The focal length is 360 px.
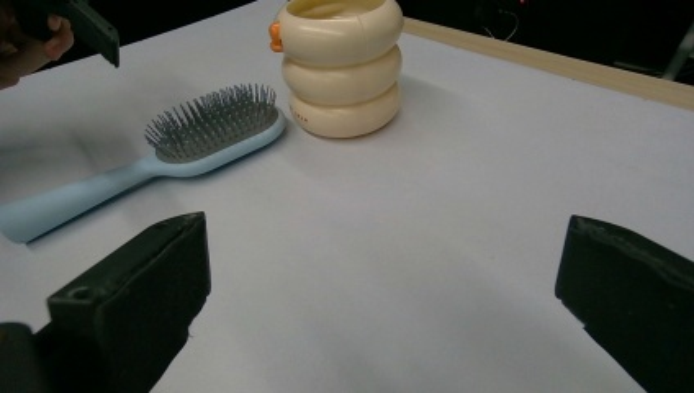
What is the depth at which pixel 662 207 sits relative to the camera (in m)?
0.23

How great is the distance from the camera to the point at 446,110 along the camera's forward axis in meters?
0.33

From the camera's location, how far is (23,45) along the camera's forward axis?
0.834 feet

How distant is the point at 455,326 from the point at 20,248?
11.95 inches

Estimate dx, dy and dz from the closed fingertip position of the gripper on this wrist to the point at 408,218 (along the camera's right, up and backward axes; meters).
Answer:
(0.034, -0.006, -0.131)

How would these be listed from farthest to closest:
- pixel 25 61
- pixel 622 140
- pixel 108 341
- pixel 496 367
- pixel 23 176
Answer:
pixel 23 176
pixel 622 140
pixel 25 61
pixel 496 367
pixel 108 341

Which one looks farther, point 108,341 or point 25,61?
point 25,61

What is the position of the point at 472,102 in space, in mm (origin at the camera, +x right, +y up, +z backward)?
(119, 90, -334)

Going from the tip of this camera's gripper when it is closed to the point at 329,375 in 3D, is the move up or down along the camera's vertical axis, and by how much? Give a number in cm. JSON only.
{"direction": "down", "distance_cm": 8.1}

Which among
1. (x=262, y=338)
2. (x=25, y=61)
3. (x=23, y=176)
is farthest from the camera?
(x=23, y=176)

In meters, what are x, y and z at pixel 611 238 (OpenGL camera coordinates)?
(0.055, -0.008, -0.073)

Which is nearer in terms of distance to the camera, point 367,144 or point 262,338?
point 262,338

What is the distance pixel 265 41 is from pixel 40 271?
0.36 metres

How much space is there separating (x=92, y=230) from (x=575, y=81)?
0.45 meters

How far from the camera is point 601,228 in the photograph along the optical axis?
75 mm

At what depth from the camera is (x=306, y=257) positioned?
0.747ft

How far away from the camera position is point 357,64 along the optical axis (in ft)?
0.87

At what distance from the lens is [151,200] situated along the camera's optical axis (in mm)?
278

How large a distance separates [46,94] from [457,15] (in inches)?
38.59

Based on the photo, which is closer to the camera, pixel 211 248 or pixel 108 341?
pixel 108 341

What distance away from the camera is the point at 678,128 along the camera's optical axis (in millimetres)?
284

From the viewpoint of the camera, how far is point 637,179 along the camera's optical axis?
0.25 m

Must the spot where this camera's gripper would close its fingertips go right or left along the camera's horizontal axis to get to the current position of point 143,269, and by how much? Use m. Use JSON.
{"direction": "left", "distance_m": 0.045}

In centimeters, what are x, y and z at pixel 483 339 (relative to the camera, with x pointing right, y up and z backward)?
(7.1, -7.3, -18.2)

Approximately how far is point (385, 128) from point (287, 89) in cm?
12.8

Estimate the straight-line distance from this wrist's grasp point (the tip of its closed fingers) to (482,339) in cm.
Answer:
11.3

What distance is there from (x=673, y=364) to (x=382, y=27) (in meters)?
0.24
